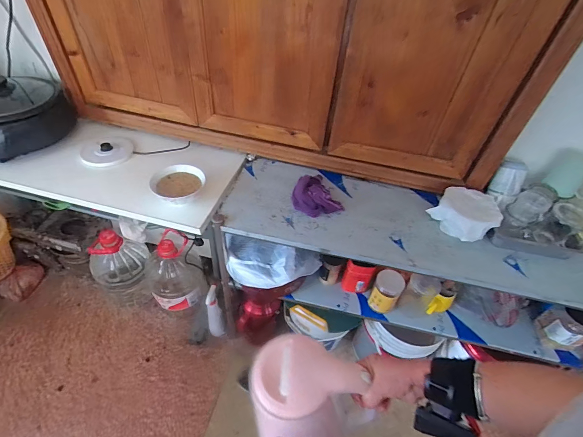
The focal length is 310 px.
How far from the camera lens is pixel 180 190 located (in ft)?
2.850

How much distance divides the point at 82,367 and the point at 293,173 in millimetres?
1158

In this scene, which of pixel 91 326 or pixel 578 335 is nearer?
pixel 578 335

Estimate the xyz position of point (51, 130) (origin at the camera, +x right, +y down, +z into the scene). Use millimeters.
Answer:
(-773, -283, 1013)

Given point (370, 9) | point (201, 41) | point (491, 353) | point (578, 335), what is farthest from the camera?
point (491, 353)

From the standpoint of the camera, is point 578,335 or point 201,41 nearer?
point 201,41

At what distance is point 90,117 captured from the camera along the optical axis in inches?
45.24

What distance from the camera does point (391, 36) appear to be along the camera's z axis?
72.4cm

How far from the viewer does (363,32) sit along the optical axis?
0.733 m

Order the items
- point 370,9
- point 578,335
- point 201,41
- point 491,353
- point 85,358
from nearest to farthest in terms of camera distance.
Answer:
point 370,9 → point 201,41 → point 578,335 → point 491,353 → point 85,358

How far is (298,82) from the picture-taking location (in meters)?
0.858

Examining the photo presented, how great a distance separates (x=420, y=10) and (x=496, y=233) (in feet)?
1.940

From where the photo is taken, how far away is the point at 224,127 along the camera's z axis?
1012mm

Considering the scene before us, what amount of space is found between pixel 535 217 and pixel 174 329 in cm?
140.9

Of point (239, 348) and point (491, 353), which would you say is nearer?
point (491, 353)

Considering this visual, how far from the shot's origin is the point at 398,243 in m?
0.850

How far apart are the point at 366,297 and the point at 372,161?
1.490ft

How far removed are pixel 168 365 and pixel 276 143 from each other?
1.013m

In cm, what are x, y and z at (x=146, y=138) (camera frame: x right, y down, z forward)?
(-50.5, -27.9, 109.4)

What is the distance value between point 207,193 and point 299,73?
424 millimetres

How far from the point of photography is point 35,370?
1.248m

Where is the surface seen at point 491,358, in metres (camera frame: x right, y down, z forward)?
(0.672, 0.470, 1.059)

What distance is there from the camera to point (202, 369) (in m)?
1.357
